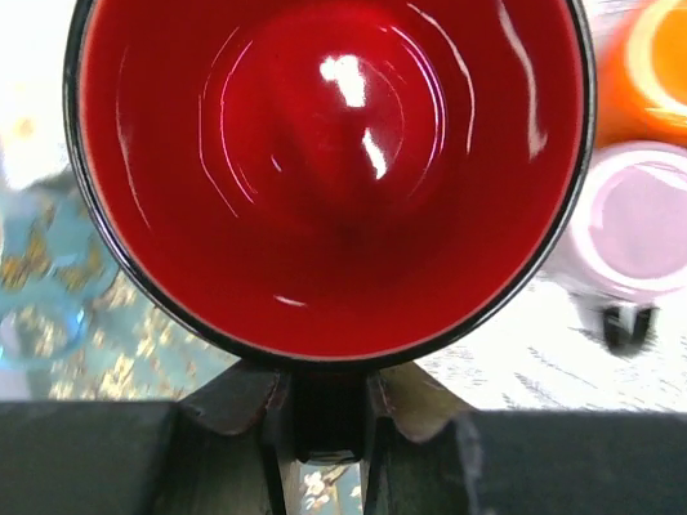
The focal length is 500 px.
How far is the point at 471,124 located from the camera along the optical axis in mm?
116

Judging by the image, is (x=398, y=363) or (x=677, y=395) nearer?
(x=398, y=363)

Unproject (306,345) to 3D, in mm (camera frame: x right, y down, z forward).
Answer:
(-7, 17, 95)

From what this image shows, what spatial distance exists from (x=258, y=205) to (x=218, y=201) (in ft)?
0.035

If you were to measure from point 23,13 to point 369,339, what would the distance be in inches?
20.02

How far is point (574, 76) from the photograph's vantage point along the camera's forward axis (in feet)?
0.292

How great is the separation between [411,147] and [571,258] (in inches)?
6.86

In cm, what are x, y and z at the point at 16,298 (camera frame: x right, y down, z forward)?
(-21.1, 2.6, 31.9)

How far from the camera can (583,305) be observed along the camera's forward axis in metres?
0.340

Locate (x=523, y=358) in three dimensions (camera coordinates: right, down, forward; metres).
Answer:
(0.124, 0.070, 0.347)

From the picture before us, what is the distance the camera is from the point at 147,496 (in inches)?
1.40

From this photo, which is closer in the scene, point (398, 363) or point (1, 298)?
point (398, 363)

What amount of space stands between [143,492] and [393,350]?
6.2 centimetres

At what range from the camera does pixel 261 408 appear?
0.239ft

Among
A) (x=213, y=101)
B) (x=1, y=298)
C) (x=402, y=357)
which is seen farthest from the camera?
(x=1, y=298)

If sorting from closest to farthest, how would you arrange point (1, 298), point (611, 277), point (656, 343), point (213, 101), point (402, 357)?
1. point (402, 357)
2. point (213, 101)
3. point (611, 277)
4. point (1, 298)
5. point (656, 343)

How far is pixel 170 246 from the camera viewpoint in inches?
3.91

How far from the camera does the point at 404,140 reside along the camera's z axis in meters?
0.126

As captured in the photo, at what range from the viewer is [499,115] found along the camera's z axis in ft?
0.353

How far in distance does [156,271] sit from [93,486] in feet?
0.216

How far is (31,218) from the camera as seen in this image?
0.326 metres

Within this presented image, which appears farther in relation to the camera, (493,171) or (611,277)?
(611,277)
